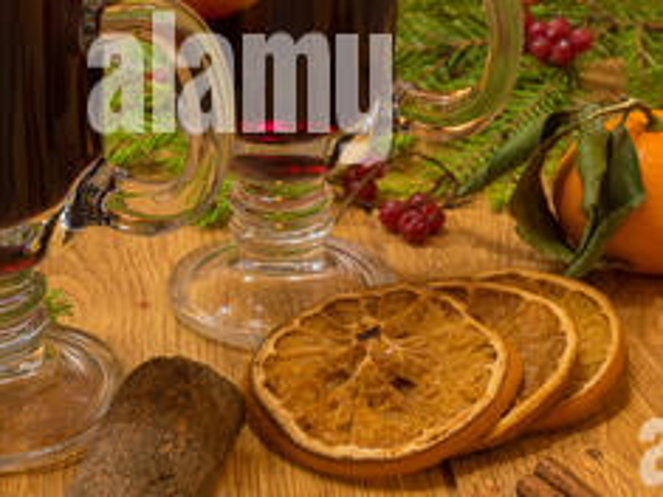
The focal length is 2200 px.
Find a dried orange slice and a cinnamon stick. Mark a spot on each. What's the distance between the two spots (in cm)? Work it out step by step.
Dried orange slice: pixel (382, 382), depth: about 53.2 cm
Cinnamon stick: pixel (145, 481), depth: about 49.5 cm
Offset in the image plane: about 5.8 cm
Depth offset = 53.2 - 49.5 = 3.7 cm
Distance = sqrt(offset in the image plane^2 + depth offset^2) = sqrt(5.8^2 + 3.7^2) = 6.9 cm
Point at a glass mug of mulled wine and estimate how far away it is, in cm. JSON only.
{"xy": [308, 29], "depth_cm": 57.1}
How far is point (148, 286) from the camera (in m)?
0.610
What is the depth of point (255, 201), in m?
0.612
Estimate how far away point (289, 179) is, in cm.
60.4
